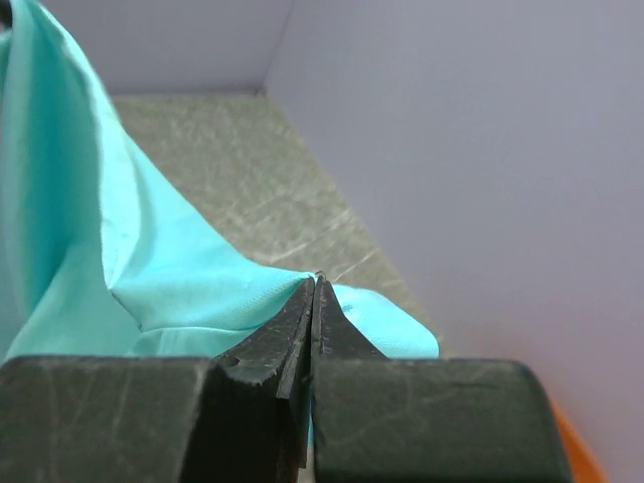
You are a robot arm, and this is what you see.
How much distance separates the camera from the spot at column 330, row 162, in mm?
Around 988 millimetres.
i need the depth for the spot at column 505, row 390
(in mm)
Around 32 millimetres.
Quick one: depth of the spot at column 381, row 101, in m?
Around 0.830 metres.
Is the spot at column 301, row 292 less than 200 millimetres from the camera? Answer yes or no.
Yes.
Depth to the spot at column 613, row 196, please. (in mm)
Around 567 millimetres.
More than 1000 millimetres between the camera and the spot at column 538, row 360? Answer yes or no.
No.
